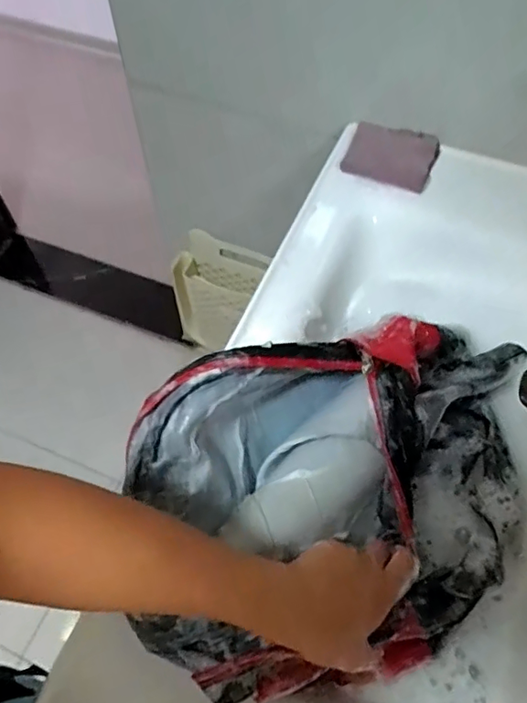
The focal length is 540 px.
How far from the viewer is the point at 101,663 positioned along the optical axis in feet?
1.360

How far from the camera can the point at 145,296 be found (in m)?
1.666

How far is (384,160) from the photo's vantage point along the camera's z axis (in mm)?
712

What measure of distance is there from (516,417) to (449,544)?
157mm

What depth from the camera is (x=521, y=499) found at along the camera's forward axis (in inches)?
21.00

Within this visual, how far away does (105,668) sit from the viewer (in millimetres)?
414

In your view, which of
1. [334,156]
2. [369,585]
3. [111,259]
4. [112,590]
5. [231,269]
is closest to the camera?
[112,590]

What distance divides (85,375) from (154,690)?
1286 mm

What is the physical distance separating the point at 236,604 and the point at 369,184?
548 millimetres

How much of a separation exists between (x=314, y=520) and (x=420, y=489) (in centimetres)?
14.4

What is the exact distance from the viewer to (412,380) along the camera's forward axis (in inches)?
19.82

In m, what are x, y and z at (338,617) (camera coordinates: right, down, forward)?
(0.055, 0.198, 0.399)

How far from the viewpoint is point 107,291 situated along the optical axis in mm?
1677

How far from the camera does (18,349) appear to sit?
1.619 meters

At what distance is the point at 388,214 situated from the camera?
713mm

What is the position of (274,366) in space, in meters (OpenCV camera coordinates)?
(0.009, 0.013, 0.476)

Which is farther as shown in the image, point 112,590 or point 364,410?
point 364,410

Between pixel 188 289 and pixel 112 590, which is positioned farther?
pixel 188 289

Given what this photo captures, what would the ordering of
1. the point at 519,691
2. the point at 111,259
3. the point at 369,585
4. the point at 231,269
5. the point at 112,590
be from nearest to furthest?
the point at 112,590 < the point at 369,585 < the point at 519,691 < the point at 231,269 < the point at 111,259

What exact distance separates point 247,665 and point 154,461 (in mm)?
165

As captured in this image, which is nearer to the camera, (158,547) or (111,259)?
(158,547)

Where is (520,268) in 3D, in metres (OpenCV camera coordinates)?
(0.319, -0.103, 0.667)
